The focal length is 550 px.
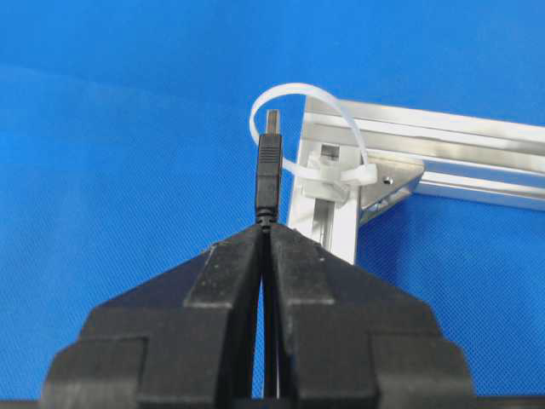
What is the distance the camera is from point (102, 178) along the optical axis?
0.853ft

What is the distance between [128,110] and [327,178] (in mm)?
116

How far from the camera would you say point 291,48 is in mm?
303

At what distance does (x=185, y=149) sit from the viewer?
269mm

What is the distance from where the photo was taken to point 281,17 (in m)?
0.315

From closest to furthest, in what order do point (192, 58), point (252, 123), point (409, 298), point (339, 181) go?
1. point (409, 298)
2. point (252, 123)
3. point (339, 181)
4. point (192, 58)

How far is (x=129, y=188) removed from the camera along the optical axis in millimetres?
258

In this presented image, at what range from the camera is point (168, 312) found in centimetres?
9.3

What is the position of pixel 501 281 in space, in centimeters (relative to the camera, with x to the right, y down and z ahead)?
(10.0, 3.0, 23.9)

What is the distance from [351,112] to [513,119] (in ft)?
0.317

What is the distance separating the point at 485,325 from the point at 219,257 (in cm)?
15.3

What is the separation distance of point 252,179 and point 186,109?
2.11 inches

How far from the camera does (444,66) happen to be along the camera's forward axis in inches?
11.81

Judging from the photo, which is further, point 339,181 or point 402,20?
point 402,20

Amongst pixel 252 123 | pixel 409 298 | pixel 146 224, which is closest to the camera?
pixel 409 298

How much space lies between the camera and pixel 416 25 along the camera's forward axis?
0.315 m

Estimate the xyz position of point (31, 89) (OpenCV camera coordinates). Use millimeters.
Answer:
(-122, -63, 285)

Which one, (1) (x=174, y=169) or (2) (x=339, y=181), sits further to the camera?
(1) (x=174, y=169)

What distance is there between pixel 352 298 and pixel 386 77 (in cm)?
22.1

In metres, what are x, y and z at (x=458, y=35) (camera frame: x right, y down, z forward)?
(0.107, -0.100, 0.312)

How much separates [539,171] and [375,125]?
7.2 cm

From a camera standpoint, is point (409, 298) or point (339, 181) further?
point (339, 181)

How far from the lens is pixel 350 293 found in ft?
0.328
